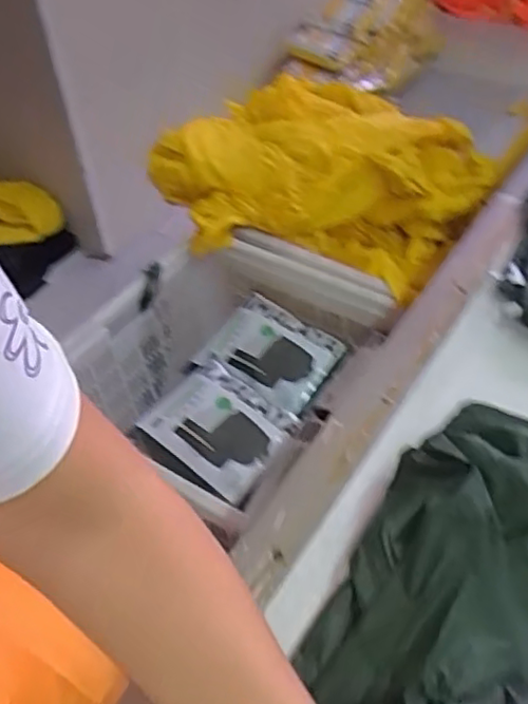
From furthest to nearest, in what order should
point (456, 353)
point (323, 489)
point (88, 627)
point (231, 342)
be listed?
point (231, 342) → point (456, 353) → point (323, 489) → point (88, 627)

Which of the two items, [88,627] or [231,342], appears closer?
[88,627]

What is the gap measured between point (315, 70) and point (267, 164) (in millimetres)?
847

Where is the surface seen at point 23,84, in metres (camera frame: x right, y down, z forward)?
(-0.566, -0.630, 1.585)

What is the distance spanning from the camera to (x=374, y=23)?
7.447 ft

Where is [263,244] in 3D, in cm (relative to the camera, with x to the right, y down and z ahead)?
(-0.1, -22.8, 141.8)

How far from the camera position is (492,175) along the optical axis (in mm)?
1358

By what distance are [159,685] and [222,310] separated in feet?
4.127

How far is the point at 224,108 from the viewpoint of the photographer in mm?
1706

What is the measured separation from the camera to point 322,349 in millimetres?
1356

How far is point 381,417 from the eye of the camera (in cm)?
59.4

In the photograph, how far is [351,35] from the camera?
2.315 m

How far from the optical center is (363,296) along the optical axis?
1332 mm

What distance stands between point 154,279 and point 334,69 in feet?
3.779

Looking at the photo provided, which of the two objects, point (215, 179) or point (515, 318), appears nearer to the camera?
point (515, 318)

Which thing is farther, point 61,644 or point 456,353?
point 456,353

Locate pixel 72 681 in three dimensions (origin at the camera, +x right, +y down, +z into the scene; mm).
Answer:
(-144, 248, 504)

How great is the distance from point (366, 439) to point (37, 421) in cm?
36.0

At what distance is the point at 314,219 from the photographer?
144.6 cm

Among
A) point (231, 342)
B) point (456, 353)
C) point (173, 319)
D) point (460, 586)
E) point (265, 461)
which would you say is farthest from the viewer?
point (173, 319)

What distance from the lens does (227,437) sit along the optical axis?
1.229 m

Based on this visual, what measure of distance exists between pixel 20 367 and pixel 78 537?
0.093m

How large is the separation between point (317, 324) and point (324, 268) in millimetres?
121
